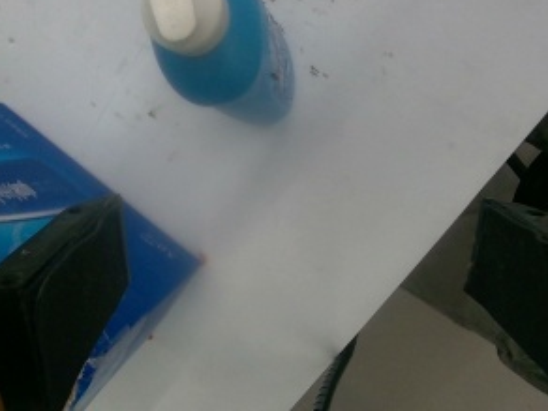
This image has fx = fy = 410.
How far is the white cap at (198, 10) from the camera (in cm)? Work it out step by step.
Actual span ≈ 3.2 cm
Endpoints: (143, 10), (228, 10)
Apparent span = 228 - 143 = 85 px
Depth = focal length × actual span / apparent span = 410 × 3.2 / 85 = 15.4 cm
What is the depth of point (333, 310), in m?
0.350
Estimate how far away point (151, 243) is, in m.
0.337
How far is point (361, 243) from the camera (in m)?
0.340
